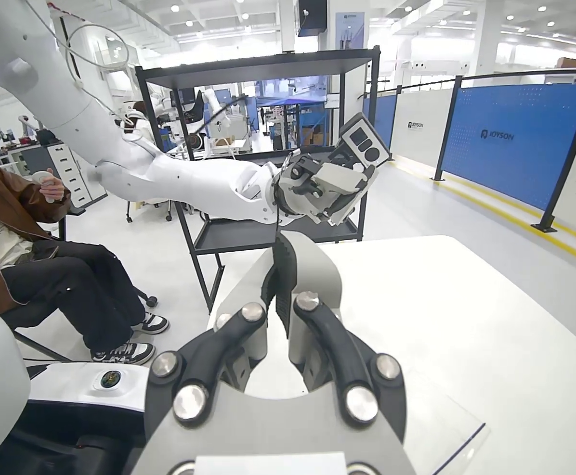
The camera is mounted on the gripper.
From the point at (416, 70) to the black shelf cart at pixel (266, 65) it is 485.4 cm.
From the camera, the point at (497, 47) is more distant than the point at (124, 278) by 262.5 cm.
The depth at the point at (416, 70) is 403.6 cm.
The depth of the black shelf cart at pixel (266, 65) is 65.1 cm.
